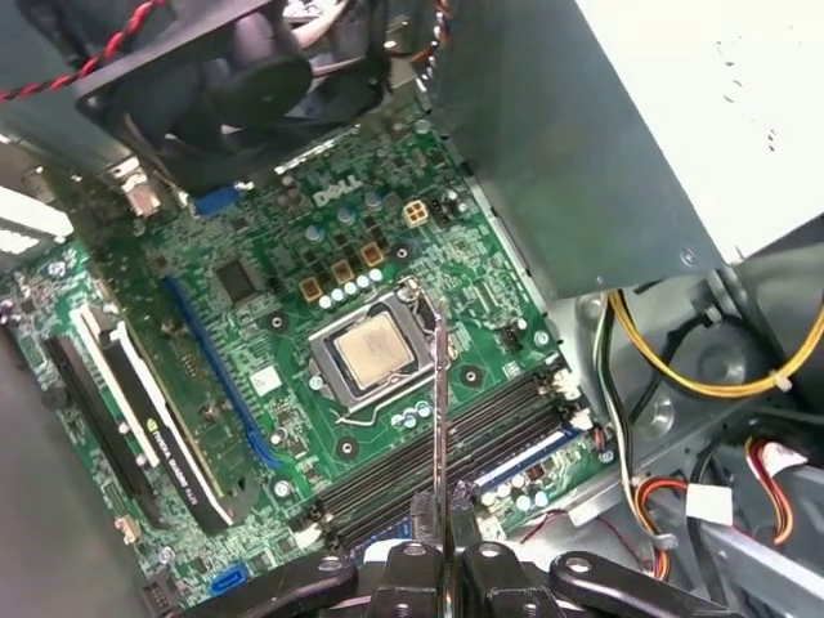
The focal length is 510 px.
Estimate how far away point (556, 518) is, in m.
0.284
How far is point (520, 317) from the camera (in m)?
0.276
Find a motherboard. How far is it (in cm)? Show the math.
Position in the image: (227, 346)
Endpoints: (48, 404), (533, 294)
Apparent size = sqrt((533 - 48)^2 + (404 - 294)^2) = 497 px
Physical size: about 25.5 cm
Depth = focal length * physical size / apparent size = 510 * 25.5 / 497 = 26.2 cm
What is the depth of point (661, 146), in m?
0.138
